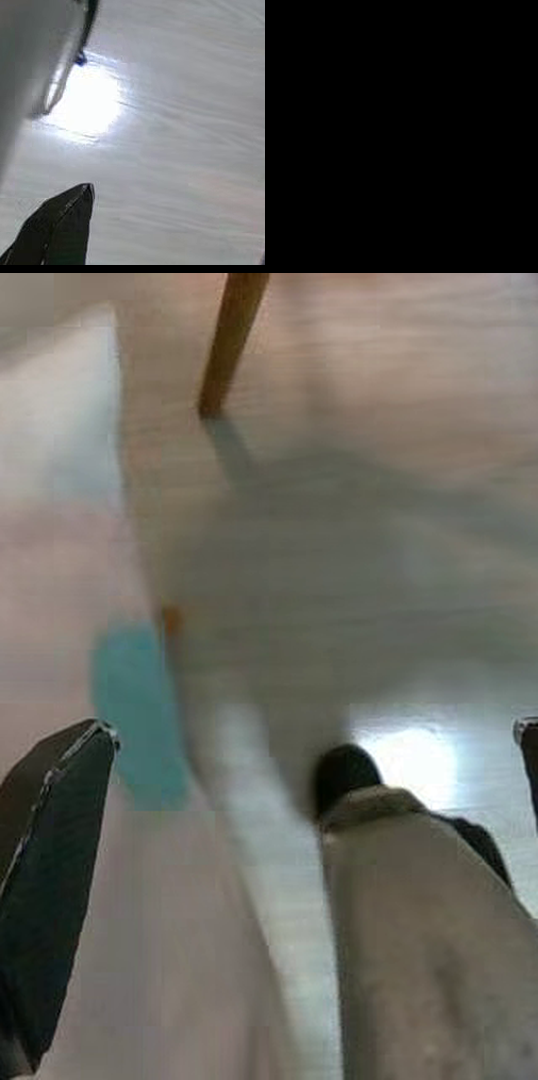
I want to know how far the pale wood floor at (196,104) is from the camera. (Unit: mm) 607 millimeters
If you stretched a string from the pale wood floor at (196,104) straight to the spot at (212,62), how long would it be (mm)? 63 millimeters
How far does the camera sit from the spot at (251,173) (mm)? 637 millimeters
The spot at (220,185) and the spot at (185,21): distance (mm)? 244 millimeters
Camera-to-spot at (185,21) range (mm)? 577 millimeters
